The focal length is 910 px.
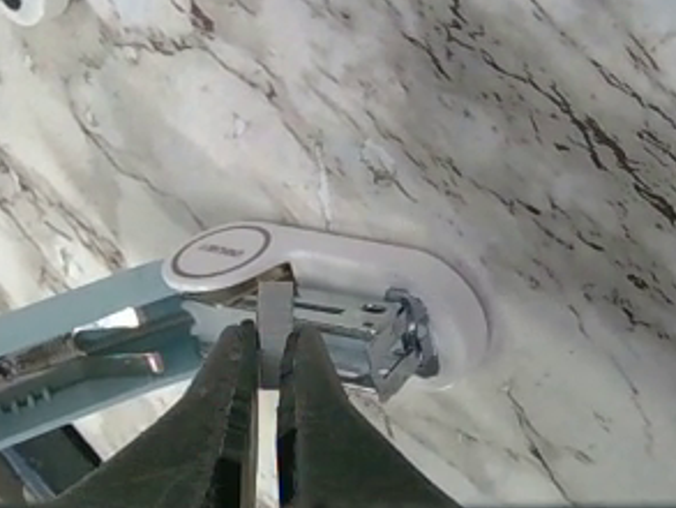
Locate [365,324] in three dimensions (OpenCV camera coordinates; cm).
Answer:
(0.5, 1.3, 16.4)

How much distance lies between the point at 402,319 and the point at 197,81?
66 mm

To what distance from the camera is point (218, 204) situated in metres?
0.203

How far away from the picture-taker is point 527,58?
0.132m

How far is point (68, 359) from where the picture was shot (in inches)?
7.29

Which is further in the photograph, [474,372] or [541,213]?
[474,372]

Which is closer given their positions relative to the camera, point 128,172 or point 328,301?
point 328,301

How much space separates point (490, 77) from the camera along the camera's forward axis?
0.454 ft

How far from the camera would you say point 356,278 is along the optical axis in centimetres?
17.2

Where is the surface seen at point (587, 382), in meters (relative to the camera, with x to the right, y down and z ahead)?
(0.043, 0.022, 0.158)

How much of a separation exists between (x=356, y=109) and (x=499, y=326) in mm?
47

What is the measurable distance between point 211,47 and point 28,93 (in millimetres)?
79

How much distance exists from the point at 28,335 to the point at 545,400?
101 millimetres

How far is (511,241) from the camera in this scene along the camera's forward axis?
0.499 ft

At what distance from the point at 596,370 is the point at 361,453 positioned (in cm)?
7.5

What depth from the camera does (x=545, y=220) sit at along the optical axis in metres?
0.145

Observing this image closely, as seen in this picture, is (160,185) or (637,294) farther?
(160,185)

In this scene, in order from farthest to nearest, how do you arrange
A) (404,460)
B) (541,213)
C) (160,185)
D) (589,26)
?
(160,185) → (541,213) → (589,26) → (404,460)

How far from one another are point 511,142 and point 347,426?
0.062m

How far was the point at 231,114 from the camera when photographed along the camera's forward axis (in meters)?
0.183

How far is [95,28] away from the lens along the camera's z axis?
0.199 metres

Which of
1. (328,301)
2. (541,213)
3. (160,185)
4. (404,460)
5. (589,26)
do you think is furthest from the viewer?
(160,185)

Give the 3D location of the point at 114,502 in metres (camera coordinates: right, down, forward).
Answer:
(-0.019, 0.021, 0.078)
